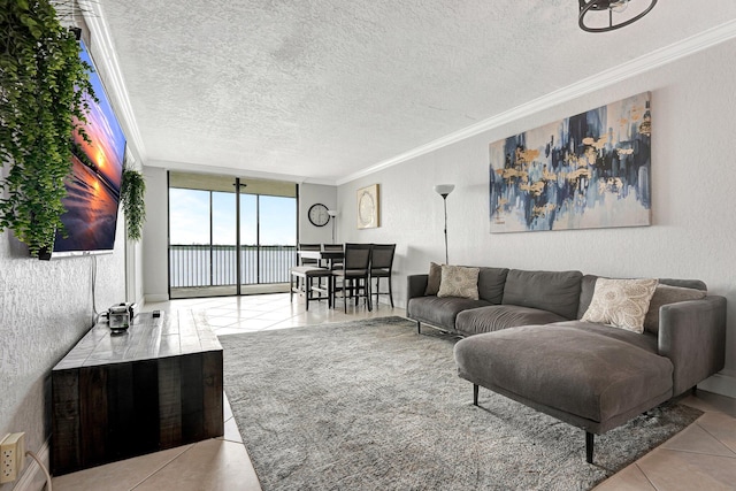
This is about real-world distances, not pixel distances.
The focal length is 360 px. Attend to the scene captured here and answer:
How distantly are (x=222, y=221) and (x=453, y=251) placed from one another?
4.99 meters

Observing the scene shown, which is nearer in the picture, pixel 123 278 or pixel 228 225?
pixel 123 278

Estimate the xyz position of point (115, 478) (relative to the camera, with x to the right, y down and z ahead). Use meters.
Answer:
(-1.06, 0.98, 1.50)

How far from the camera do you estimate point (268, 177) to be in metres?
7.25

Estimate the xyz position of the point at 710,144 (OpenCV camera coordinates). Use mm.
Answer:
(2360, -698, 2475)

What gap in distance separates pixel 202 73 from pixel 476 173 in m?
3.07

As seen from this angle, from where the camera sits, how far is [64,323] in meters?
1.82

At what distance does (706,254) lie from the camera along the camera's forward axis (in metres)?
2.47

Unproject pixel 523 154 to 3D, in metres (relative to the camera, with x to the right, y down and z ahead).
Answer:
(1.62, -0.95, 3.73)

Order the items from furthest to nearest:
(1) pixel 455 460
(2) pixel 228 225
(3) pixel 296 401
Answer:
(2) pixel 228 225, (3) pixel 296 401, (1) pixel 455 460

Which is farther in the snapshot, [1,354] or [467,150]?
[467,150]

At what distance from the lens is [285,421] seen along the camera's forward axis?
77.7 inches

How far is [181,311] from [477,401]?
2259 mm

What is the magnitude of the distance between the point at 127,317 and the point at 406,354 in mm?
2127

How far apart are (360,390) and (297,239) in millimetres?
5744

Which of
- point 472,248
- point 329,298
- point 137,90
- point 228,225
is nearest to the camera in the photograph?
point 137,90

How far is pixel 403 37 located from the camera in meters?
2.50

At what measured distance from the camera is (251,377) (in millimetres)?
2615

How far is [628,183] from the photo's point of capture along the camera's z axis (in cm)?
288

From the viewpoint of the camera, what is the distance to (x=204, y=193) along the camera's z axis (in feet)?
23.8

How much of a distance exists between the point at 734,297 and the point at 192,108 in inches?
190

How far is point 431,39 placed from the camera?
2533mm

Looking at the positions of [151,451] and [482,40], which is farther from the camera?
[482,40]
